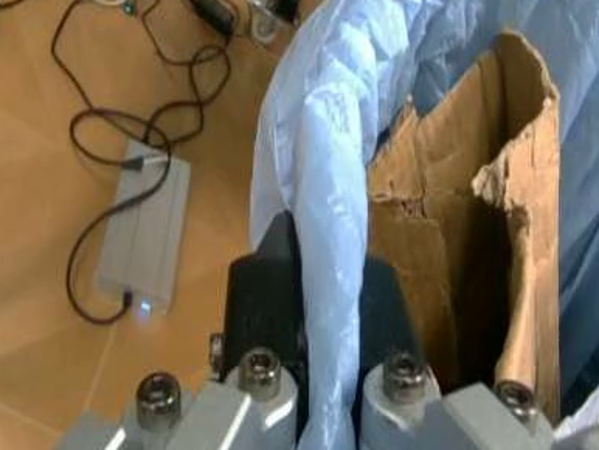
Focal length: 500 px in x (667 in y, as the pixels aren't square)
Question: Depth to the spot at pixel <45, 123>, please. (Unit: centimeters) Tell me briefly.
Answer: The spot at pixel <45, 123> sits 96.2 centimeters from the camera.

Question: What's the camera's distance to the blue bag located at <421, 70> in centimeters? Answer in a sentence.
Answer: The distance from the camera to the blue bag located at <421, 70> is 15.8 centimeters.

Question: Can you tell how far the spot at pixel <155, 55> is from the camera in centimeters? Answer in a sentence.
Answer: The scene depth at the spot at pixel <155, 55> is 118.5 centimeters.

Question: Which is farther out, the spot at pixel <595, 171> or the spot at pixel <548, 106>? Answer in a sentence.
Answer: Of the spot at pixel <595, 171> and the spot at pixel <548, 106>, the more distant from the viewpoint is the spot at pixel <595, 171>.

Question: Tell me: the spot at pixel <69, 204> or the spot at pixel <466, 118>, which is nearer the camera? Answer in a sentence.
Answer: Between the spot at pixel <69, 204> and the spot at pixel <466, 118>, the lens is nearest to the spot at pixel <466, 118>.

